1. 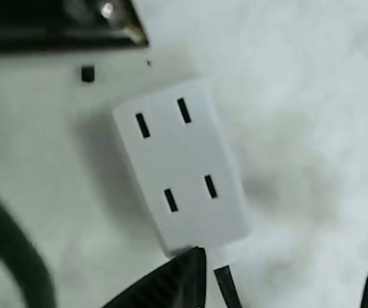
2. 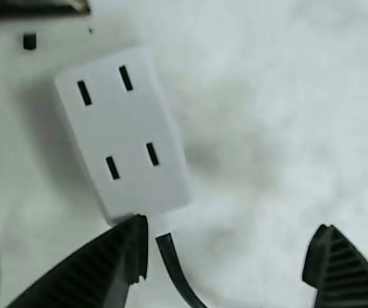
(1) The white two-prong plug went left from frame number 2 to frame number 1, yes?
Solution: no
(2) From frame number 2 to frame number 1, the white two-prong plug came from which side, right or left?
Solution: left
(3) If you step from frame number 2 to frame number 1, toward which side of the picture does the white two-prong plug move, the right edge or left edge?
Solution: right edge
